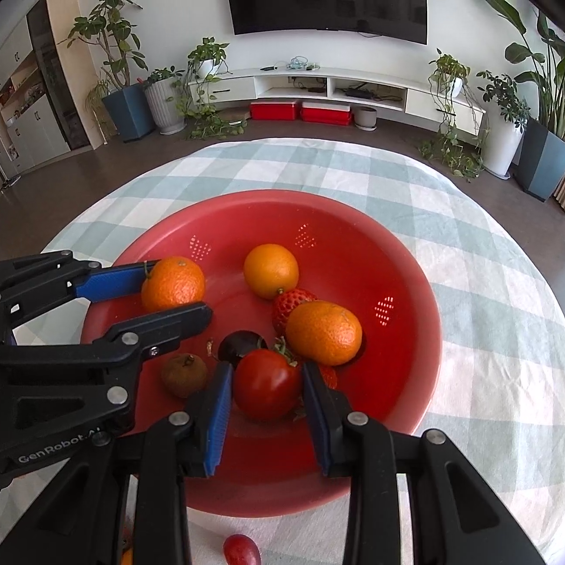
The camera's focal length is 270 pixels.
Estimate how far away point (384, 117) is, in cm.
150.2
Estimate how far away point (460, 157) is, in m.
1.10
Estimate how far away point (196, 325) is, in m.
0.13
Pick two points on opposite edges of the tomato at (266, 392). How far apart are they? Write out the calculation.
Physical size ≈ 3.2 cm
Edges: (264, 420), (270, 350)
Apparent size = sqrt((270 - 264)^2 + (420 - 350)^2) = 70 px
